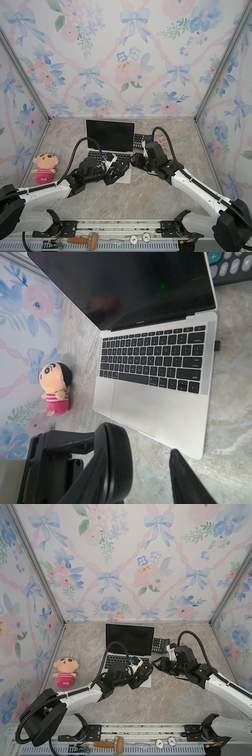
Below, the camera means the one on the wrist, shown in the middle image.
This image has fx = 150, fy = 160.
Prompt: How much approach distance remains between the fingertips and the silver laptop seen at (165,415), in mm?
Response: 150

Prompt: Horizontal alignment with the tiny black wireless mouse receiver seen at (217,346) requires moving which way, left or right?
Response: right

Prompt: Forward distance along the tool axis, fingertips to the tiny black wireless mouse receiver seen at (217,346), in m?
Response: 0.158

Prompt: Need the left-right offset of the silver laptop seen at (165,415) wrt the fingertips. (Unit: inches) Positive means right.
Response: 1.9

